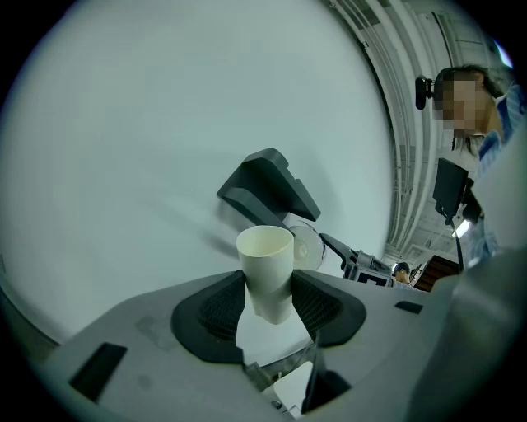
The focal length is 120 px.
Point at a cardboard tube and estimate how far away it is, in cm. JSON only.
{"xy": [269, 299], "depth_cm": 10.0}
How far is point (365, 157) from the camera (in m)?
0.525
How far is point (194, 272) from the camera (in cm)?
22.4
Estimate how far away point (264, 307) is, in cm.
10.5
